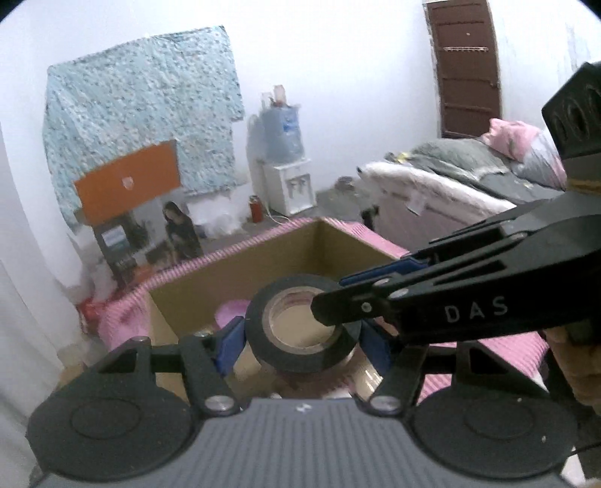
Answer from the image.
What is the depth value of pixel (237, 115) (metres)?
Maybe 1.73m.
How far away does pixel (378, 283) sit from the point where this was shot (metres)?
Maybe 0.11m.
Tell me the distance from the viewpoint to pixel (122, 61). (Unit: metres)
The camera is 1.16m from pixel (122, 61).
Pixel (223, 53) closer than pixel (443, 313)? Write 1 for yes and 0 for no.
0
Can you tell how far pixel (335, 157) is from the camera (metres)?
It's roughly 2.25m from the lens.
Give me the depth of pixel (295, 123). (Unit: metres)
I'd estimate 1.73m.
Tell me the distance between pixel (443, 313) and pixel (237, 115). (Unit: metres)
That's roughly 1.99m.
